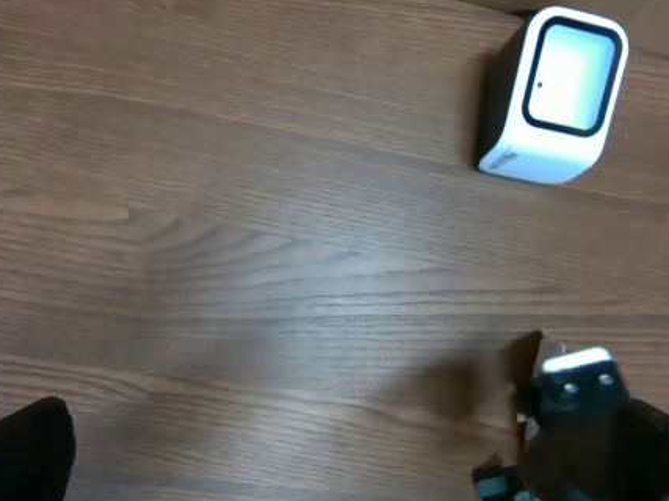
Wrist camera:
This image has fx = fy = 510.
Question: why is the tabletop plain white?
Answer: It isn't white, the tabletop is brown with a wood grain pattern.

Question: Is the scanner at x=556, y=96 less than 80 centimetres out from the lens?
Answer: Yep.

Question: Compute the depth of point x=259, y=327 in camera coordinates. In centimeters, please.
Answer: 40.3

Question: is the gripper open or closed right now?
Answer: The gripper looks open, with its fingers spread wide apart.

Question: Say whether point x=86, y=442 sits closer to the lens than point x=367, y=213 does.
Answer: Yep.

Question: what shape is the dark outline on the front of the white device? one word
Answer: Rectangular

